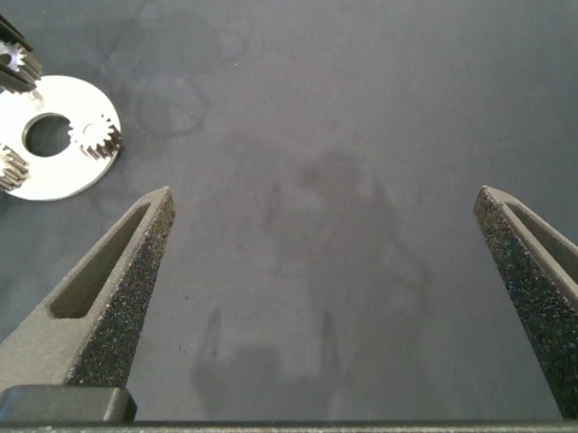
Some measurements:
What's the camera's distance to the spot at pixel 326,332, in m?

Estimated at 0.373 m.

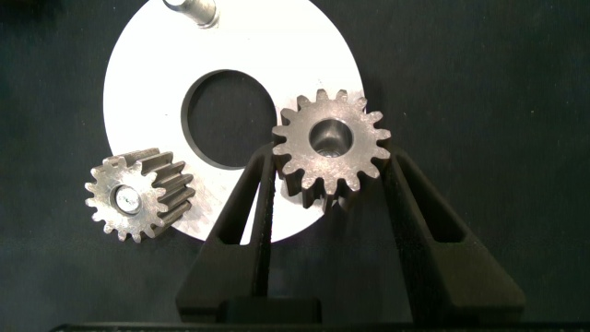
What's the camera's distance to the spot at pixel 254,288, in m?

Estimated at 0.068 m.

